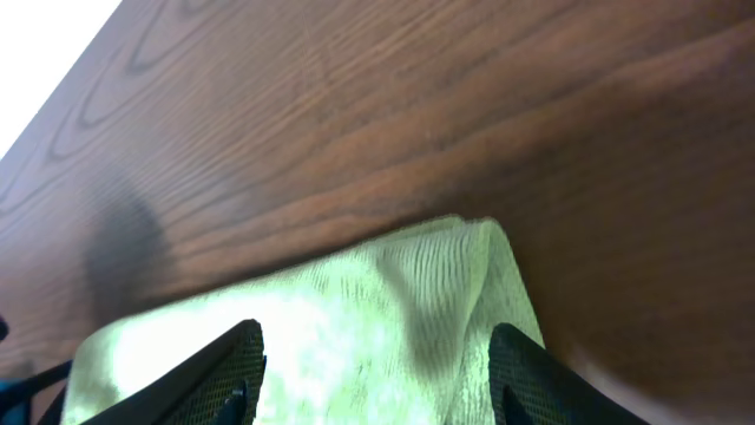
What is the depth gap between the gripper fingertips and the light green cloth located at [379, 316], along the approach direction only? I'd say 0.036 m.
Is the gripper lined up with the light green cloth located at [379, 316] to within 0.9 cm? Nope.
